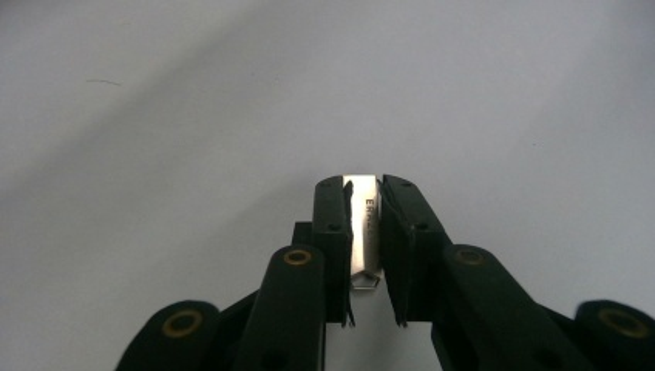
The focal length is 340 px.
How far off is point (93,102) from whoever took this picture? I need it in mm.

around 117 mm

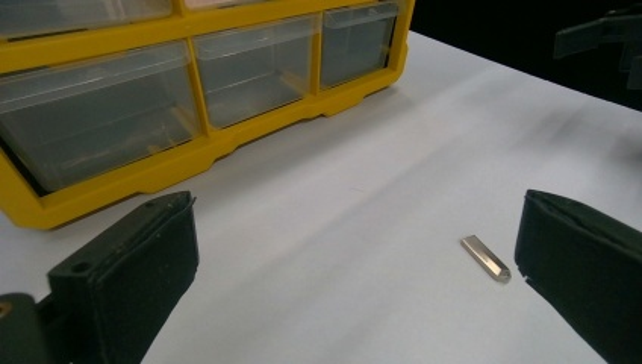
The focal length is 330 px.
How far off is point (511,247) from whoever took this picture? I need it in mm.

around 236 mm

